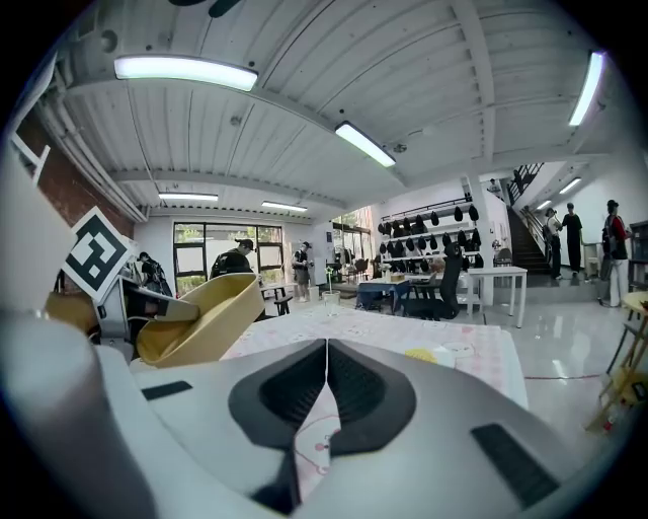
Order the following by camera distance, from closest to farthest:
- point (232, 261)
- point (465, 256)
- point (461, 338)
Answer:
point (461, 338) → point (232, 261) → point (465, 256)

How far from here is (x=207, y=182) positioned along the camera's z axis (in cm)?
231.0

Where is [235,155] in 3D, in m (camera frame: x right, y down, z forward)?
(-1.530, -1.775, 2.033)

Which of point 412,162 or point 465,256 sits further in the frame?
point 412,162

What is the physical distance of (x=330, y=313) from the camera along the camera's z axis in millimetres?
649

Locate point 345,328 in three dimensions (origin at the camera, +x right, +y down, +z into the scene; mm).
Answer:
(66, 237, 511)

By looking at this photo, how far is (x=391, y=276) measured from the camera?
227.8cm

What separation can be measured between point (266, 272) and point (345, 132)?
14.424ft

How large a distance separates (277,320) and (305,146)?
102.77 inches

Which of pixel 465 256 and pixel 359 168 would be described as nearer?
pixel 465 256

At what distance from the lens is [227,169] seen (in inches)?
92.34

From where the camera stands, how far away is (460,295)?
8.154ft

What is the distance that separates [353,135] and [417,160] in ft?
6.075

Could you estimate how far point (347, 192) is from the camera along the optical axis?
399.0 centimetres

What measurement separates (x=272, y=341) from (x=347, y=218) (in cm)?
514.0

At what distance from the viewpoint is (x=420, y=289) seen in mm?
1851

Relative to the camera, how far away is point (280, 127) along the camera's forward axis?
65.59 inches

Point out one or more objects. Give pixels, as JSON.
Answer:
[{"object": "container", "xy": [200, 321]}]
